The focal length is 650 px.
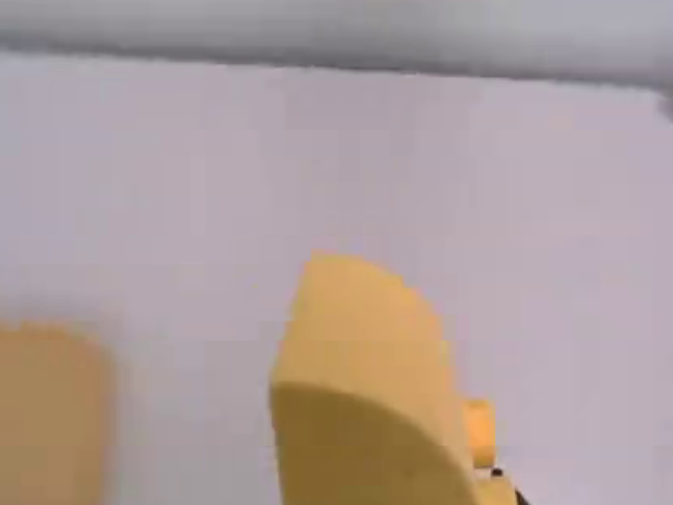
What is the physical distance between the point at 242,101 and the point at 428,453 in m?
0.367

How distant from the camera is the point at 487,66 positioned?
1.434ft

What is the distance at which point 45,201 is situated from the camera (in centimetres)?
37.1

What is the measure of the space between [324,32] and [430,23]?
6.7 cm

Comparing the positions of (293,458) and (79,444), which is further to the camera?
(79,444)

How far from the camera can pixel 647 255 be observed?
1.195ft

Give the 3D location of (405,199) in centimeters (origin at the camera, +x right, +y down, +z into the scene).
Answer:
(4.1, -3.0, 37.6)

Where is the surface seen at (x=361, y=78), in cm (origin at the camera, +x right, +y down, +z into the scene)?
(1.6, -10.9, 41.3)

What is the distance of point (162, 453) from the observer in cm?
31.6

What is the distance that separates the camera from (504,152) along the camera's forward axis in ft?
1.286

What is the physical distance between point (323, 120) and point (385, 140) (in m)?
0.040

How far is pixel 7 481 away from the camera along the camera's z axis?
307 millimetres

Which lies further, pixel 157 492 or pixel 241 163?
pixel 241 163

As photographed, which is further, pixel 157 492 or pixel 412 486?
pixel 157 492

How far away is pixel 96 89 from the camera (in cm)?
40.2

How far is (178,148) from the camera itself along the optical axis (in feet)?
1.268

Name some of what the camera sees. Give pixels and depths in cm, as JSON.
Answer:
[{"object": "curved yellow block", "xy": [369, 502], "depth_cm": 6.0}]

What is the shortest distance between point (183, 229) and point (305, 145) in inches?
3.41
